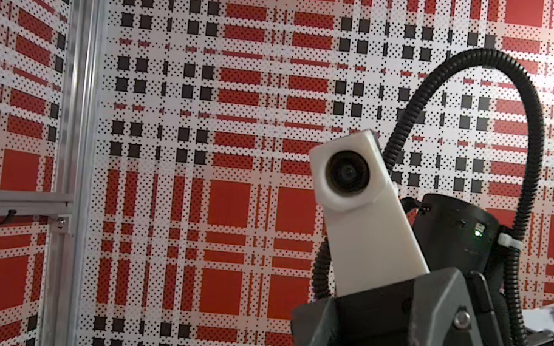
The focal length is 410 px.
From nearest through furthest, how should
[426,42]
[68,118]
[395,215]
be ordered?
[395,215]
[426,42]
[68,118]

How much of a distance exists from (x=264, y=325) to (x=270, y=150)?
28.0cm

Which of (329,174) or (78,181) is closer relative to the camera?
(329,174)

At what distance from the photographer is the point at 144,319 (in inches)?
28.70

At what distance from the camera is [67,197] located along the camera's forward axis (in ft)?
2.353

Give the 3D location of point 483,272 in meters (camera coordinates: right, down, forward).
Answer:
(0.135, 0.060, 0.244)

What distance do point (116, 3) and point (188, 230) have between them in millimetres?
374

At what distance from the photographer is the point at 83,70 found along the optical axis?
0.733 meters

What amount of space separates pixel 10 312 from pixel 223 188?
342 mm

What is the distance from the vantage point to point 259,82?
0.726 meters

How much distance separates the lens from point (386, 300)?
181 mm

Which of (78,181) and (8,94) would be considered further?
(78,181)

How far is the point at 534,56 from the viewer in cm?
66.1

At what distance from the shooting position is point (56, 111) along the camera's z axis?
721 millimetres

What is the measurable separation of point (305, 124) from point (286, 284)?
0.258 metres

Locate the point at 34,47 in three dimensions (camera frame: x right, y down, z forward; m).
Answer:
(-0.333, -0.163, 0.674)

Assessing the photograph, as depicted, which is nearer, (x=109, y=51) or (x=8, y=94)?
(x=8, y=94)

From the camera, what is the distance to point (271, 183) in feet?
2.337

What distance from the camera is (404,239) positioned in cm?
18.9

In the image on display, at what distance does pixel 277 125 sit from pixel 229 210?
15.7 cm

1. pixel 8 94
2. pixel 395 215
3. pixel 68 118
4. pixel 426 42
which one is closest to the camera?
pixel 395 215

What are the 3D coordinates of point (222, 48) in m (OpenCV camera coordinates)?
(-0.083, -0.192, 0.739)

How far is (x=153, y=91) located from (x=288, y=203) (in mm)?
286
